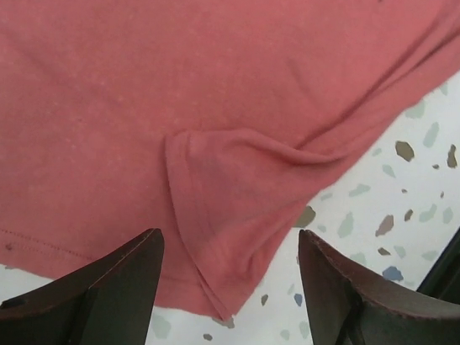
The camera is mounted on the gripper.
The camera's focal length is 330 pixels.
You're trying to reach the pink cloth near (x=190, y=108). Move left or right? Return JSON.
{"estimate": "left"}
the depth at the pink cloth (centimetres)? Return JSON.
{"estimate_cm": 21.3}
